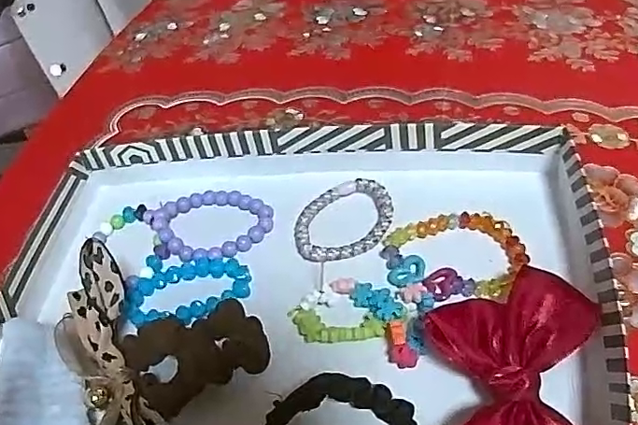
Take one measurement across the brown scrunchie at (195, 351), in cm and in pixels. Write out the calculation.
True span ≈ 7.0 cm
Opposite edges: (137, 383), (258, 318)
Span in the image = √((258 − 137)² + (383 − 318)²) = 137 px
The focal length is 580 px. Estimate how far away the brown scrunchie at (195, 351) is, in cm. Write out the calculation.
Depth = focal length × true span / span in the image = 580 × 7.0 / 137 = 29.6 cm
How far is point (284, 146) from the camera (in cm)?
35.3
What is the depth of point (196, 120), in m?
0.44
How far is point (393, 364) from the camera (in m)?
0.27
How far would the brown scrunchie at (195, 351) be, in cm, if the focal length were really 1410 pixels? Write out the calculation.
Depth = focal length × true span / span in the image = 1410 × 7.0 / 137 = 72.0 cm
